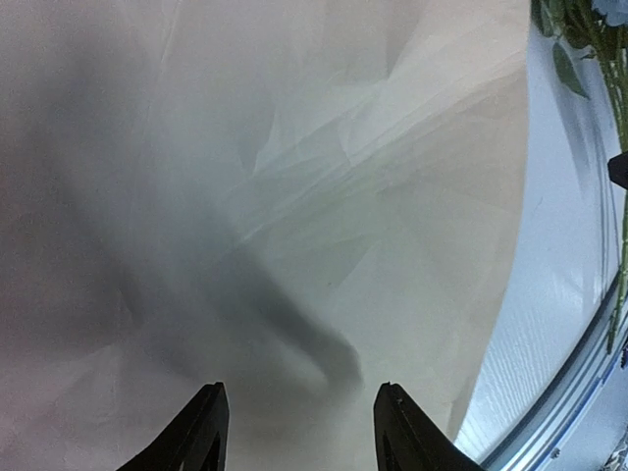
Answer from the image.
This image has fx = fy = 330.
Distance from the fingertips to the paper located at column 260, row 198: 6.5 centimetres.
